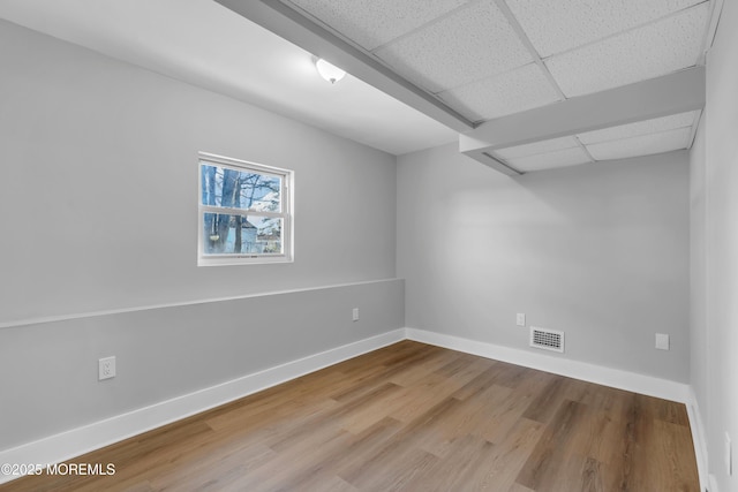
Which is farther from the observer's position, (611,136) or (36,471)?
(611,136)

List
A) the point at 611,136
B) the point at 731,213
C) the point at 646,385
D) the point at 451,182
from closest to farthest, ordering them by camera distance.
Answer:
1. the point at 731,213
2. the point at 611,136
3. the point at 646,385
4. the point at 451,182

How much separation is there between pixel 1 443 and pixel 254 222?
2.03 meters

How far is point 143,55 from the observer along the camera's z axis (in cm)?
220

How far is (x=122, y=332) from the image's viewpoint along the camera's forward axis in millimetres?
2158

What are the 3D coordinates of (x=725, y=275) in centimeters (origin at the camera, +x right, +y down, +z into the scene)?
(125, 10, 118)

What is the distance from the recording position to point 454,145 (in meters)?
4.02

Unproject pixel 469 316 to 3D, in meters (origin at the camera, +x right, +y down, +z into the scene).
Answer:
(1.15, 0.80, 3.85)

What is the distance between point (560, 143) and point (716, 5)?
1.28m

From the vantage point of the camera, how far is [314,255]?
11.6ft

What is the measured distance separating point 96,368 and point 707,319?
3410mm

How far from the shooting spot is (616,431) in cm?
224

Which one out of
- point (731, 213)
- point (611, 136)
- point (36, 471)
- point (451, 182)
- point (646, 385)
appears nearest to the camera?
point (731, 213)

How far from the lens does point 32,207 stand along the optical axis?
1947 millimetres

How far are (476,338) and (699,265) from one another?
2084mm

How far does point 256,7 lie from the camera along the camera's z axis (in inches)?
45.6

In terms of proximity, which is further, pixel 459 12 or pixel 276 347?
pixel 276 347

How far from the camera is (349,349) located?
3695mm

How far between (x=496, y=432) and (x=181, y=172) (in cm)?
292

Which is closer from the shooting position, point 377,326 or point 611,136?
point 611,136

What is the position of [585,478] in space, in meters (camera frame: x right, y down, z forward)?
(1.15, 1.24, 1.80)

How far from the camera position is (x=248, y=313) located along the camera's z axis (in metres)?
2.83

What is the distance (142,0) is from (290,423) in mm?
2622
